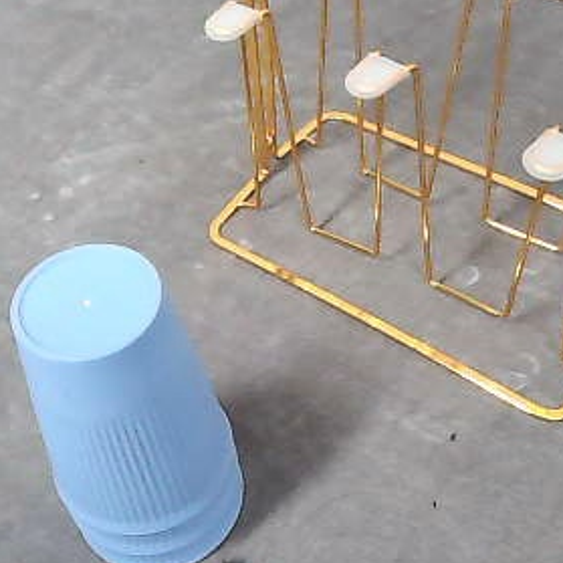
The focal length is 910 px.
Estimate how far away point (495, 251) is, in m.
0.50
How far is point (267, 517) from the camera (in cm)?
42.9
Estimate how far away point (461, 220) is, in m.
0.51
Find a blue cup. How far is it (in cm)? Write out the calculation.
Position in the image: (136, 430)
Edge pixels: (40, 432), (211, 384)
Size in the image = sqrt((211 - 40)**2 + (432 - 384)**2) = 178 px
Real size ~ 7.1 cm
Depth = focal length * real size / size in the image = 910 * 7.1 / 178 = 36.3 cm
